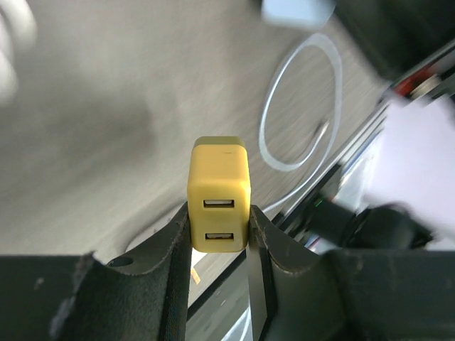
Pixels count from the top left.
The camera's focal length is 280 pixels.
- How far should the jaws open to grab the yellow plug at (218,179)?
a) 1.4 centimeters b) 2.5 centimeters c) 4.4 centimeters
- b
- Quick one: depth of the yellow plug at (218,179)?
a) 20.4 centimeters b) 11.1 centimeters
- b
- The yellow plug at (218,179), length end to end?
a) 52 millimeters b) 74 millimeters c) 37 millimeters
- a
